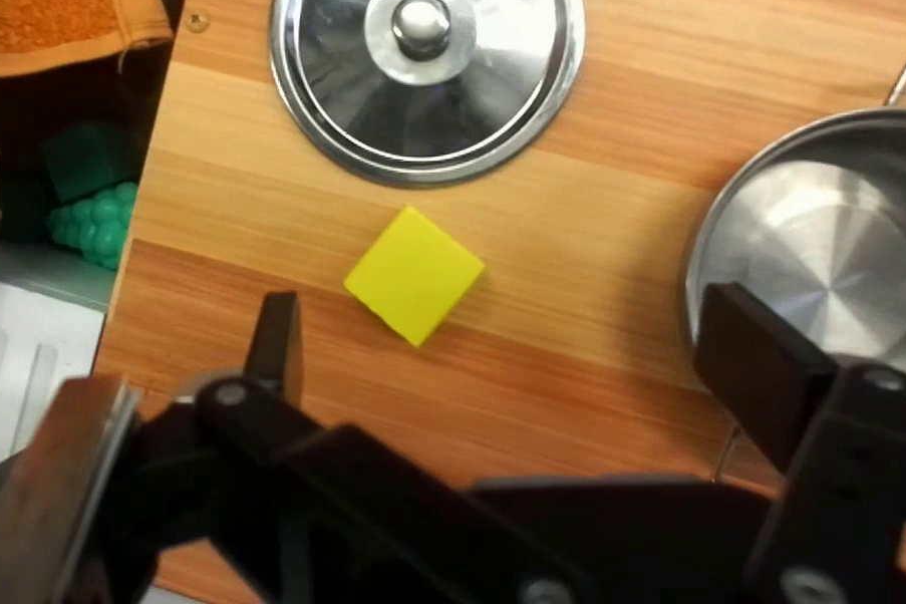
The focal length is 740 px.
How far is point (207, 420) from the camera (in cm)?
10.7
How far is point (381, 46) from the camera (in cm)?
25.5
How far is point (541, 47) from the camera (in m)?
0.249
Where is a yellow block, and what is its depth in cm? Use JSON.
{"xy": [413, 275], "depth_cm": 23.6}
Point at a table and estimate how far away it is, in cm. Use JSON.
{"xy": [598, 214], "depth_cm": 25.4}
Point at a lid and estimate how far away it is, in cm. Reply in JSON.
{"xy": [428, 37], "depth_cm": 25.0}
